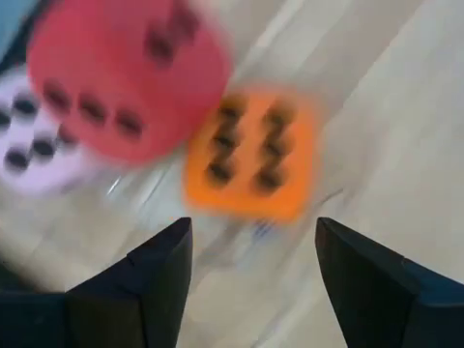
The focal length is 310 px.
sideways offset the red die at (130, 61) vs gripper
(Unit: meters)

0.057 meters left

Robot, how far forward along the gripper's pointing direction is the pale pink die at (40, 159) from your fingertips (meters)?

0.108 meters

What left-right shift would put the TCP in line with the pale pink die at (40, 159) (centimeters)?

13.6 centimeters left

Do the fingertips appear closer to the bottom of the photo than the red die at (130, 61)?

yes

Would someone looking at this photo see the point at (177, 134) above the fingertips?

yes

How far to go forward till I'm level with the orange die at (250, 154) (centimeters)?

9.6 centimeters

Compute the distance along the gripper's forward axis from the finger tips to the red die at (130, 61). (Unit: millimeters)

73 millimeters

